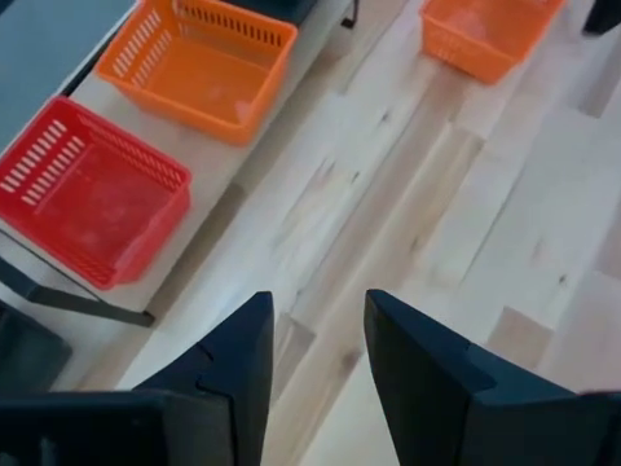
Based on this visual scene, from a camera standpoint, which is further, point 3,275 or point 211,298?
point 211,298

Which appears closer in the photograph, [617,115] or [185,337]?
[185,337]

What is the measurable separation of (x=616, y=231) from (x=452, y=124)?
0.611ft

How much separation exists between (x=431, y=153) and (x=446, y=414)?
41.1cm

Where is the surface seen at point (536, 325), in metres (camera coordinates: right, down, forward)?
(0.204, 0.084, 0.394)

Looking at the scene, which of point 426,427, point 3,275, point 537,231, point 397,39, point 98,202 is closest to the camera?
point 426,427

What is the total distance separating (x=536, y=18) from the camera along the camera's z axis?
49.4cm

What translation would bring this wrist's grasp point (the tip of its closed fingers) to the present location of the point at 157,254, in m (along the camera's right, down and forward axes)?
(-0.138, -0.001, 0.252)

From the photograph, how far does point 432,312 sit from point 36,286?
322 millimetres

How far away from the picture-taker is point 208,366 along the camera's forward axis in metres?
0.065

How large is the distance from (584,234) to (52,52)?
1787 millimetres

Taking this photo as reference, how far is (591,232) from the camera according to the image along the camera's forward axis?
1.382ft

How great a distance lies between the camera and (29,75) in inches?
58.19

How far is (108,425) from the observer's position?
0.034m

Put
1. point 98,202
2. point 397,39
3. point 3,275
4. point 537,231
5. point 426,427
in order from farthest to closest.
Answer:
point 397,39 > point 537,231 > point 98,202 > point 3,275 > point 426,427

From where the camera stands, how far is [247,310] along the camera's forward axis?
9.2 centimetres

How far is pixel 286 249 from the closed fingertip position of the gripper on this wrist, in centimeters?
30.8

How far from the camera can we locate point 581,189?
1.426ft

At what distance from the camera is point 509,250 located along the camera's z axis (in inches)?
16.37

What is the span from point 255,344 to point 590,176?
1.547 feet

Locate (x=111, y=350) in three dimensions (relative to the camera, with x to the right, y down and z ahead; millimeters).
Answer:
(-190, 112, 384)

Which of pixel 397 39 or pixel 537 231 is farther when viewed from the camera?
pixel 397 39

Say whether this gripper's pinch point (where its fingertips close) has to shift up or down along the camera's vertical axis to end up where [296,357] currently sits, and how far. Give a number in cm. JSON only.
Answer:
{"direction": "down", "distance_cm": 9.5}

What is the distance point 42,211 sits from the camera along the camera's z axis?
0.374 m

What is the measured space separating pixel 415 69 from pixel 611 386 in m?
0.362

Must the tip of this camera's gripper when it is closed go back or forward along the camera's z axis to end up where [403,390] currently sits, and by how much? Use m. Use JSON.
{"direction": "back", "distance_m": 0.027}

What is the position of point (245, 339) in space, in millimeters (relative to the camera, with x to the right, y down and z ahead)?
(-12, 19, 76)
